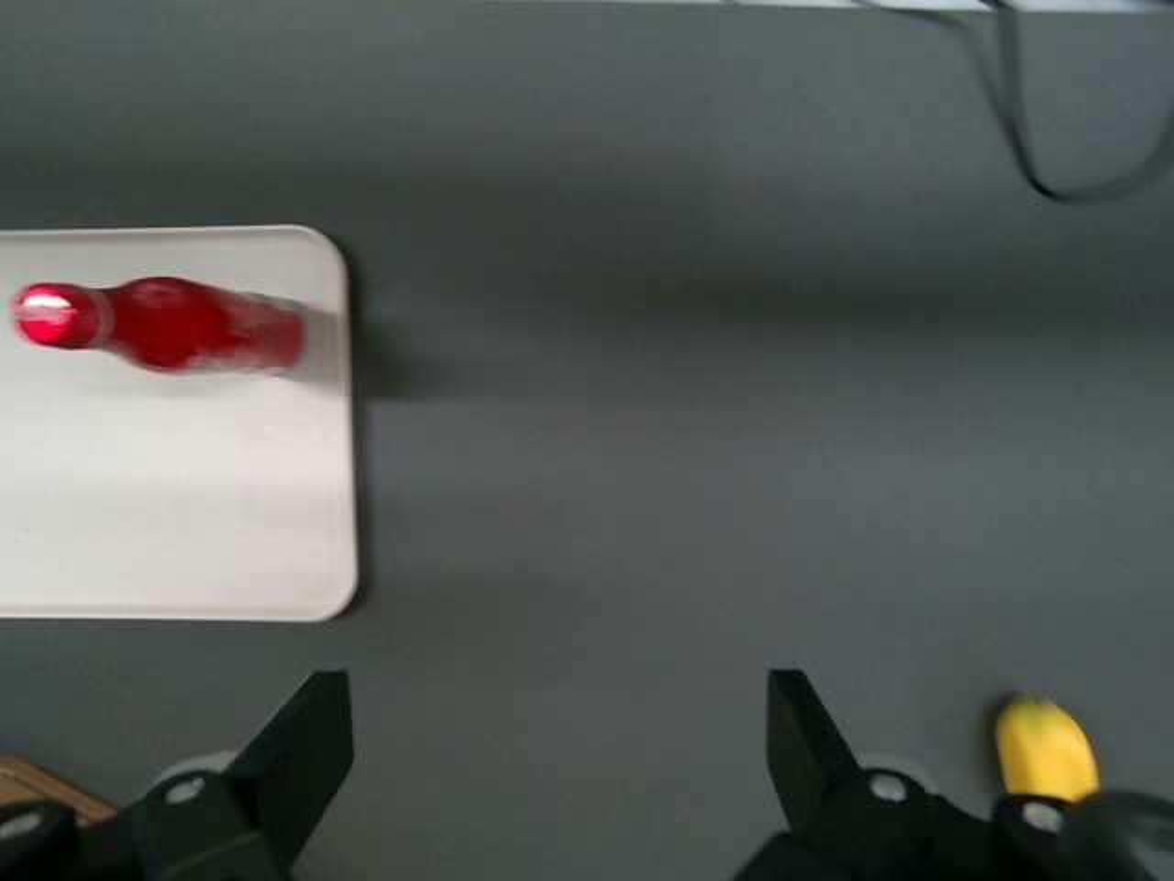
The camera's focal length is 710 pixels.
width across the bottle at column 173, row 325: 47 millimetres
